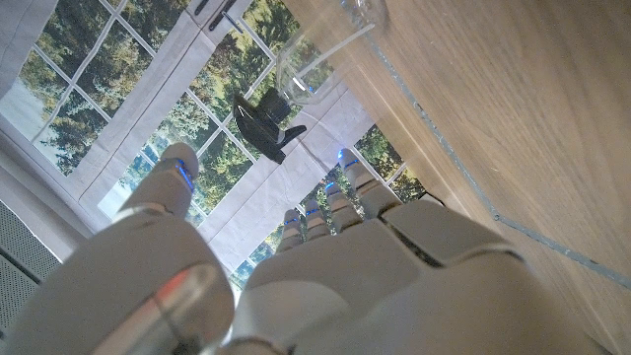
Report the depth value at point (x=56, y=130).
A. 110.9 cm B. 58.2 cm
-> B. 58.2 cm
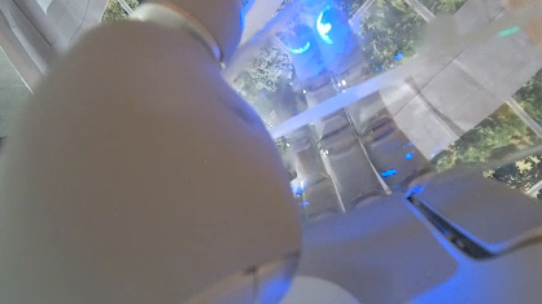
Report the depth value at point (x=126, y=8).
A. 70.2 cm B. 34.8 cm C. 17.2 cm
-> A. 70.2 cm
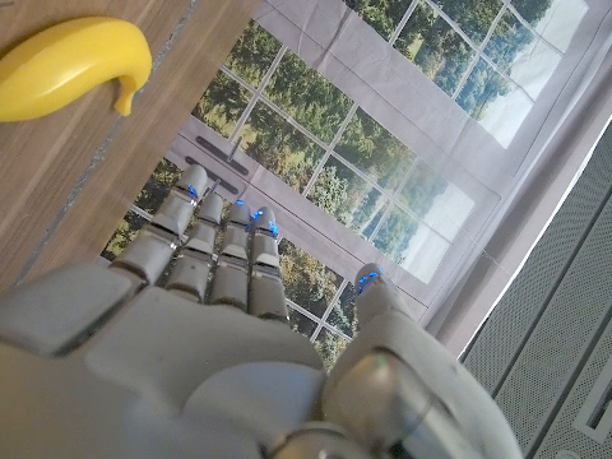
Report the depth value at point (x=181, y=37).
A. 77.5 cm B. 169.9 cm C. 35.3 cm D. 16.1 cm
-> C. 35.3 cm
